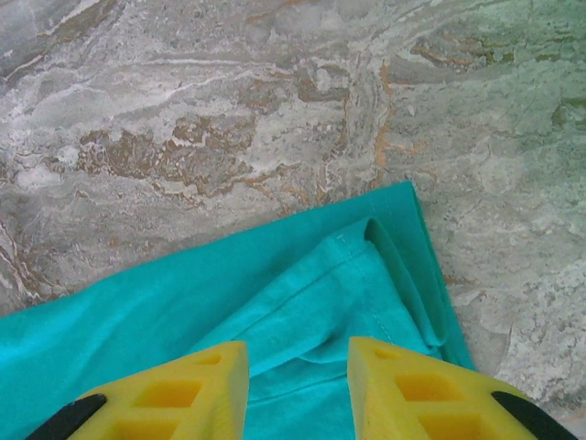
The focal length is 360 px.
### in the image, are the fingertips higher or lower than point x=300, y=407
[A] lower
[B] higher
B

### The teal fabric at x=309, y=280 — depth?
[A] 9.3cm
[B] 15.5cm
B

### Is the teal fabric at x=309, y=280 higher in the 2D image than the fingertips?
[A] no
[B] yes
B

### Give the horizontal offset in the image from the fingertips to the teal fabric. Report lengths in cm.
0.6cm to the right.

